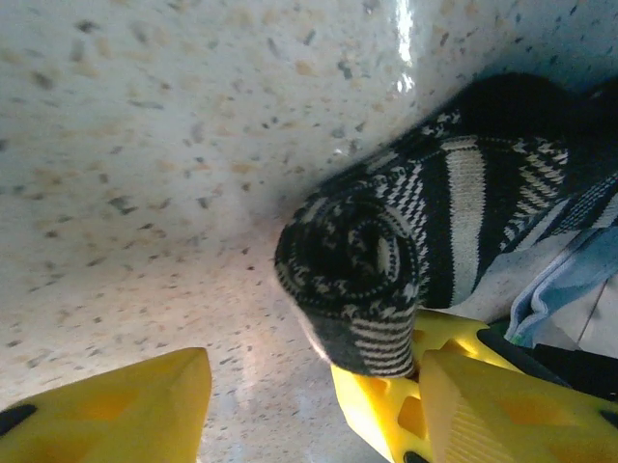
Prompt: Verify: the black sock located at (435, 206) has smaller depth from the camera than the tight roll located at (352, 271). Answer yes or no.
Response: no

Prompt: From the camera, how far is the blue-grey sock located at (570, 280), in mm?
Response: 248 mm

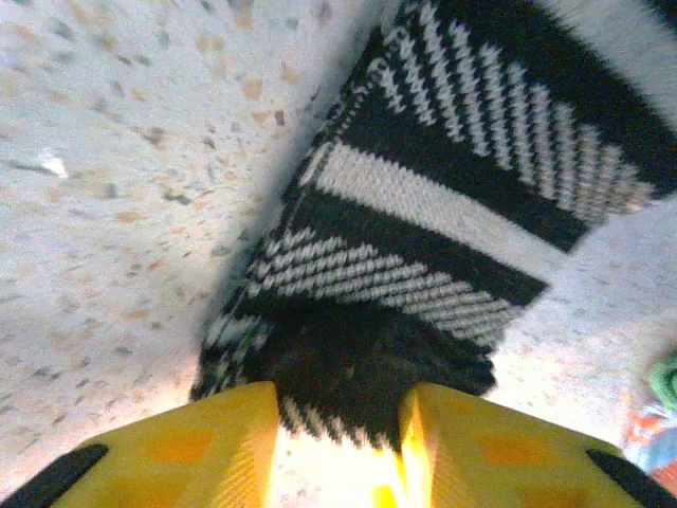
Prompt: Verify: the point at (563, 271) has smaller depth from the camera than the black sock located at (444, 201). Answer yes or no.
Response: no

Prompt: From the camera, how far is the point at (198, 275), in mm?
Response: 94 mm

